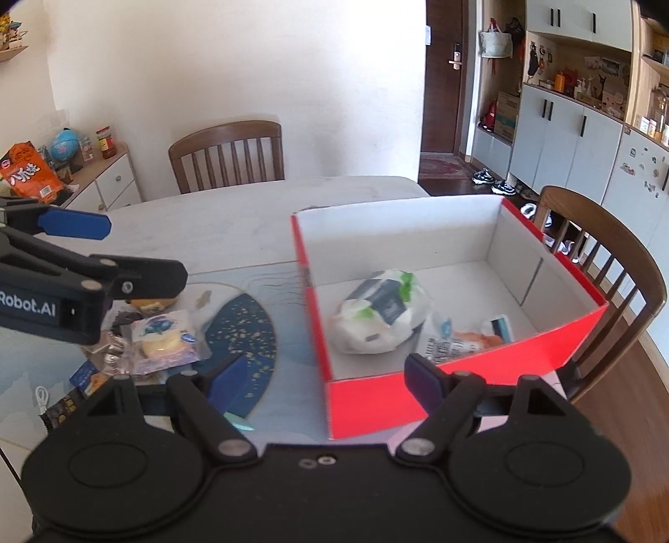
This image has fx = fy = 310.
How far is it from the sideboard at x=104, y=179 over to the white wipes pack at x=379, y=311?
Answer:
Around 1.138 metres.
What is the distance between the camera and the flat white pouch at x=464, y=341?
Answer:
It's 0.297 metres away.
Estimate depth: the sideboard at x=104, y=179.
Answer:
Somewhere near 0.890 metres.
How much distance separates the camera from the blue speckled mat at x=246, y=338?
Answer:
Depth: 0.338 metres.
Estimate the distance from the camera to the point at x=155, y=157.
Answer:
Close to 1.107 metres.
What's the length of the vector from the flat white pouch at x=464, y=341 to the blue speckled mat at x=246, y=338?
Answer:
~0.236 metres
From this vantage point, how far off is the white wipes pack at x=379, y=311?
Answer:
Close to 0.303 metres.
